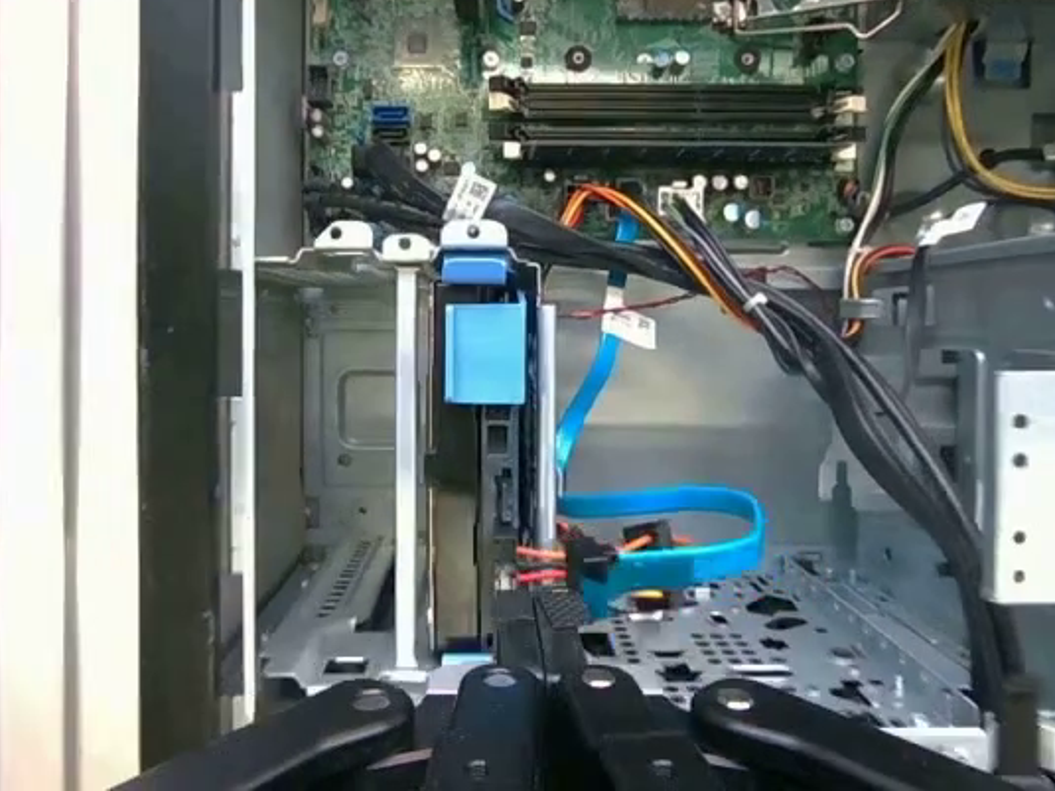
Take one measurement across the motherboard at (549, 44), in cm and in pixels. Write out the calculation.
Actual size ≈ 24.3 cm
Opposite edges: (310, 44), (858, 44)
Size in pixels = 858 − 310 = 548 px
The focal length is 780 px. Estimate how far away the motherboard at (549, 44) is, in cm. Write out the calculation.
Distance from the camera = focal length × actual size ÷ size in pixels = 780 × 24.3 ÷ 548 = 34.6 cm
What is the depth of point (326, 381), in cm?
36.3
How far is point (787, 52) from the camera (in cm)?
34.6
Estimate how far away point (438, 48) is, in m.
0.347
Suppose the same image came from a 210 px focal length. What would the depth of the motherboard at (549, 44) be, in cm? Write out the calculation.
Distance from the camera = focal length × actual size ÷ size in pixels = 210 × 24.3 ÷ 548 = 9.3 cm
